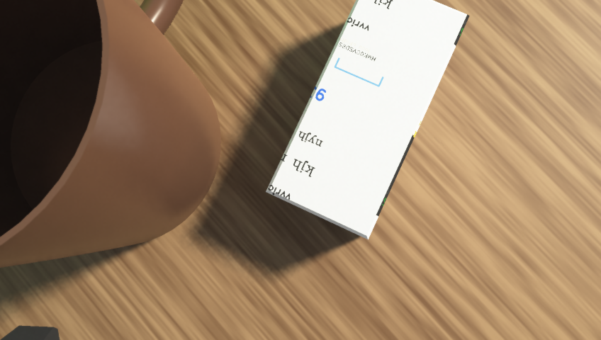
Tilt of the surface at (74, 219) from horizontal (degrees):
90
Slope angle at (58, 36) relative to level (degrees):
88
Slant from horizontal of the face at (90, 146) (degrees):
89
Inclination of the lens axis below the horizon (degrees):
83
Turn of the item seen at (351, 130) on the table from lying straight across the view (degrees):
65
